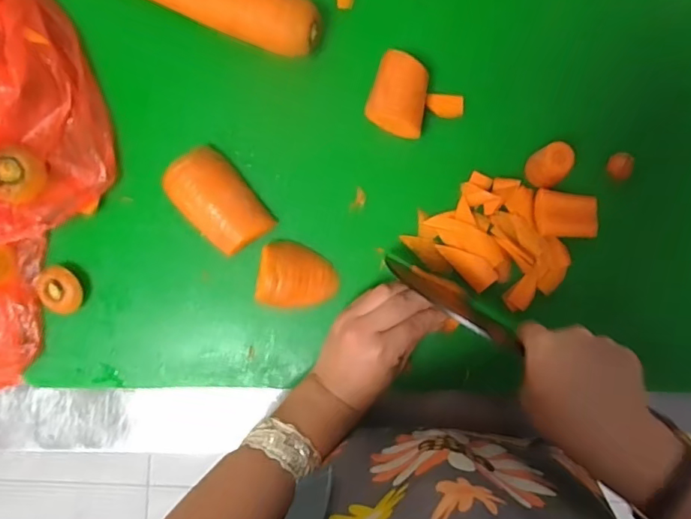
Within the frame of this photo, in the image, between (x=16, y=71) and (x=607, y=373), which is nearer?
(x=607, y=373)

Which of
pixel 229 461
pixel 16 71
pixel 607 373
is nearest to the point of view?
pixel 607 373

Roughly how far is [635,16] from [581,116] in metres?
0.097

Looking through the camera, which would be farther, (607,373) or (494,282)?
(494,282)

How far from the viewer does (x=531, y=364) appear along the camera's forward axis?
34.1cm

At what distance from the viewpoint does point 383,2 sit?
1.538ft

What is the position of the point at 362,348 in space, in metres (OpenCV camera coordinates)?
(0.014, 0.068, 0.404)

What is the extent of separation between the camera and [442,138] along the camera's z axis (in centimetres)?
46.9

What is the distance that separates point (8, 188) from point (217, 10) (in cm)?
21.4

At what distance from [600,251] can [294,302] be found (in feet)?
0.958

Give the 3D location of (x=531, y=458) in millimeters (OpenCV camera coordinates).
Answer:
(141, 150, 378)

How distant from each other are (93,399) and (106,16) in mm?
318

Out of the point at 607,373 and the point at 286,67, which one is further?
the point at 286,67

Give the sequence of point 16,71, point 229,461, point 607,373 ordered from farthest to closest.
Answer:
point 16,71 → point 229,461 → point 607,373

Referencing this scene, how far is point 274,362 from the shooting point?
1.547 feet

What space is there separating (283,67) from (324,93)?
0.129 ft

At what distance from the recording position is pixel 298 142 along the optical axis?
0.473 metres

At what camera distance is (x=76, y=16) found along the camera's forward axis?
47.5 cm

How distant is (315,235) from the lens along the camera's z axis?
0.473 m

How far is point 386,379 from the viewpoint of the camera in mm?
404

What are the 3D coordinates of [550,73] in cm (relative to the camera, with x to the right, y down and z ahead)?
(19.0, -17.1, 47.9)

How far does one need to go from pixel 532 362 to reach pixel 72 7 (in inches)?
17.82

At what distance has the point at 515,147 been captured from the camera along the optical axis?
474mm
